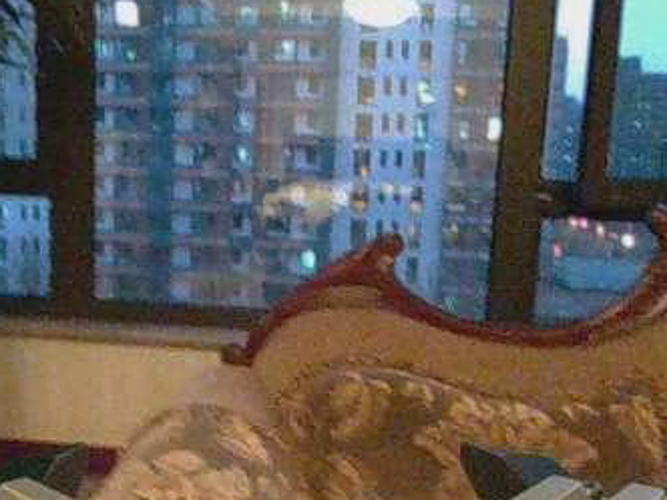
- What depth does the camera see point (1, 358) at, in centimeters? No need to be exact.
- 239 cm.
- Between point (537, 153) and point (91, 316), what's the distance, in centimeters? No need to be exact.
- 144 cm.
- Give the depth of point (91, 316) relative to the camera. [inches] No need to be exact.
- 97 in.
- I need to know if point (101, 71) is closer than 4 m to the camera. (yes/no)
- Yes.
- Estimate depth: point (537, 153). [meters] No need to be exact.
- 2.37 m.
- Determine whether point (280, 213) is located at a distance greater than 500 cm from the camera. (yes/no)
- No.
